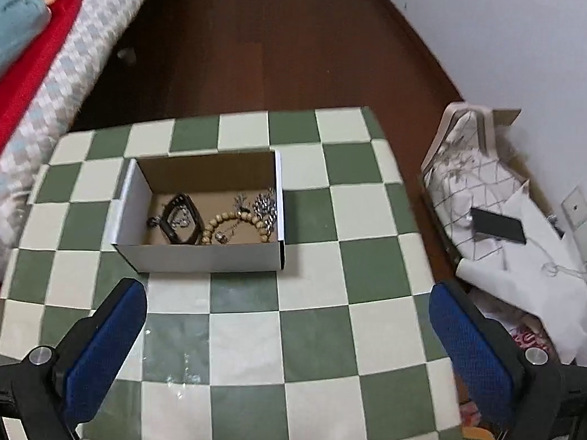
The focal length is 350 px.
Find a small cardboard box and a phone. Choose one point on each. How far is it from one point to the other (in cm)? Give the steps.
Small cardboard box: pixel (213, 181), depth ≈ 43.9 cm
Phone: pixel (486, 224), depth ≈ 69.1 cm
Offset across the image ≈ 55.7 cm
Depth offset = 69.1 − 43.9 = 25.2 cm
Distance = √(offset across the image² + depth offset²) = √(55.7² + 25.2²) = 61.1 cm
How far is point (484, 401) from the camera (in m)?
0.069
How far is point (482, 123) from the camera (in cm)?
77.0
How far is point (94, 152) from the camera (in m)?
0.508
